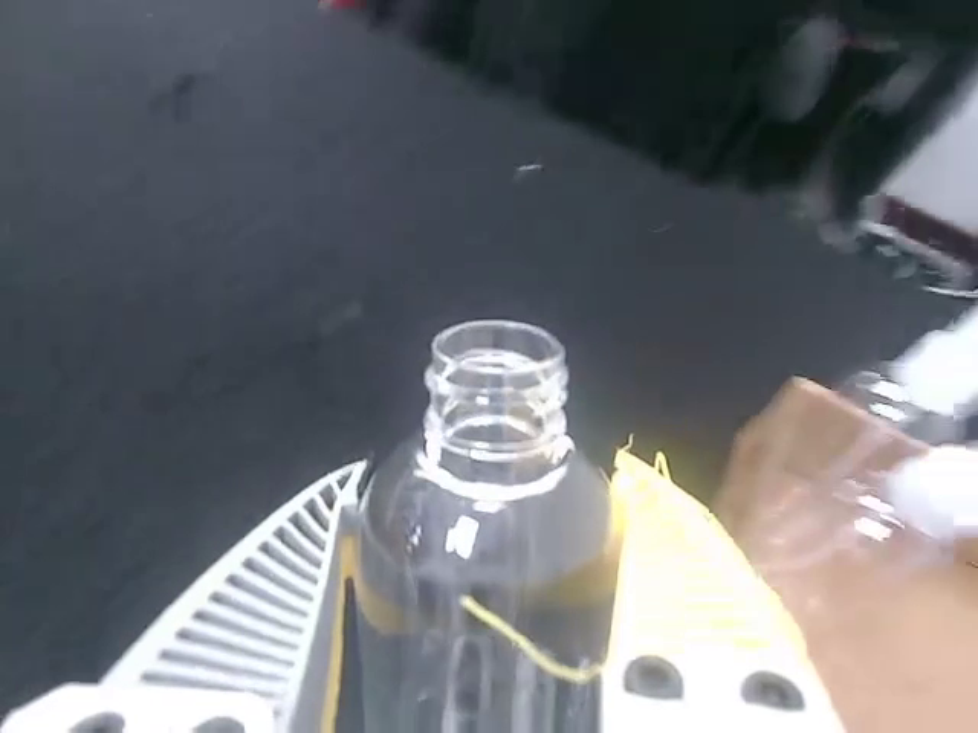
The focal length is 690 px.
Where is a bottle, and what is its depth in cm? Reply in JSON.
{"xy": [486, 542], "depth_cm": 10.3}
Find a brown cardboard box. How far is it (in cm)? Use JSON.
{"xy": [884, 611], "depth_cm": 29.8}
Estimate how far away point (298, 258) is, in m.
0.350
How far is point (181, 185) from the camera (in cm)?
36.4
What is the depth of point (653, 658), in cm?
7.9
